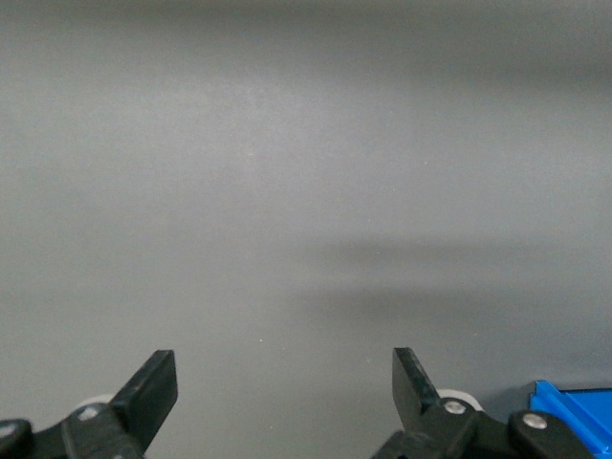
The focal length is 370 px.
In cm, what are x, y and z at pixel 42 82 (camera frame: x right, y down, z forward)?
(-35.3, -20.0, 48.7)

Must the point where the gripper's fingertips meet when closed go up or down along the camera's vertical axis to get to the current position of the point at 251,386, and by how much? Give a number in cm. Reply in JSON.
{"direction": "down", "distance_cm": 16.7}

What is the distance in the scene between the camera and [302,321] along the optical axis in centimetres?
53.5

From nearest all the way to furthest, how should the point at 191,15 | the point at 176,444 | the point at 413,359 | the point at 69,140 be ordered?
1. the point at 413,359
2. the point at 191,15
3. the point at 69,140
4. the point at 176,444

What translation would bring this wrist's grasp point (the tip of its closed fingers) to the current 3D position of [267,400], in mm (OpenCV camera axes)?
(-53, 189, 393)

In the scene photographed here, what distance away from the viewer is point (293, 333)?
53.8 cm

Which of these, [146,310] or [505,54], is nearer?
[505,54]

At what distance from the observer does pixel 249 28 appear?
47.0 centimetres

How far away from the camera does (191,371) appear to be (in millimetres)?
552

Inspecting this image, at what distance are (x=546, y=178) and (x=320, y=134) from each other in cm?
31.0

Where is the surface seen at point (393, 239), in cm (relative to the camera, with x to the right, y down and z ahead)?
(11.7, 0.8, 51.3)

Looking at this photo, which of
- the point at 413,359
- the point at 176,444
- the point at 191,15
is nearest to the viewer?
the point at 413,359

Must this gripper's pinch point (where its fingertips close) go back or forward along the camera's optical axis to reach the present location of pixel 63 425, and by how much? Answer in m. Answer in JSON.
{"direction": "back", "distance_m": 0.061}

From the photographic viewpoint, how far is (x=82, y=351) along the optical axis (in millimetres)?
550

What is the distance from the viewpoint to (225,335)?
1.775ft

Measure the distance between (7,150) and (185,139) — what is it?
9.73 inches

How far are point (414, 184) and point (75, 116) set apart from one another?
0.466m

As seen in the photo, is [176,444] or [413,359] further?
[176,444]

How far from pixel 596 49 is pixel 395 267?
0.375 m

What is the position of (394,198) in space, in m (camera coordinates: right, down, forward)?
(0.116, -0.048, 0.504)

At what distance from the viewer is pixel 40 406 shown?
22.34 inches

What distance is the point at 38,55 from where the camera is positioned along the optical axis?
0.482 metres

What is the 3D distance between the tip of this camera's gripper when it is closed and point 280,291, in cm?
36.6

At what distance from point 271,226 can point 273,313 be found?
0.415 feet

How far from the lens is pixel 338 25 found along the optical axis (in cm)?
46.8

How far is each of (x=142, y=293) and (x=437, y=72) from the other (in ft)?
1.660

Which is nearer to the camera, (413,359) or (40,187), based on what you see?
(413,359)
